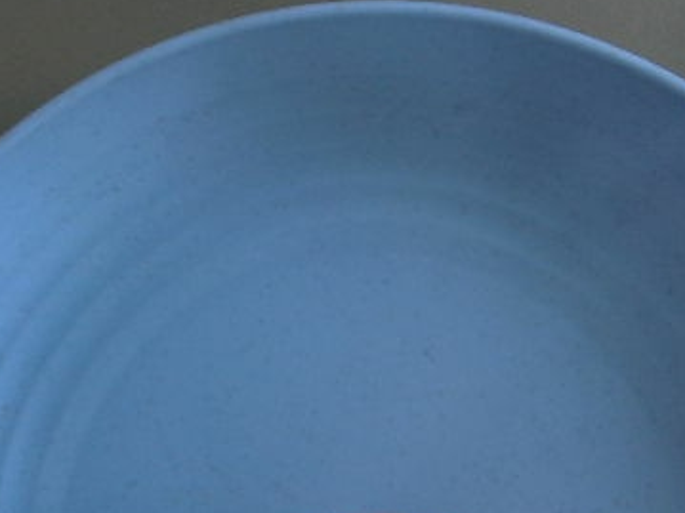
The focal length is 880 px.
pixel (481,279) depth estimate (centimeters):
18.9
camera depth of pixel (435,363) (centimeters):
18.9
pixel (147,424) z-depth (centimeters):
19.2
pixel (481,279) to pixel (521,184) straight line (centimeters):
2.2
depth to pixel (361,117) (centimeters):
18.3
pixel (521,184) depth value (centimeters):
18.5
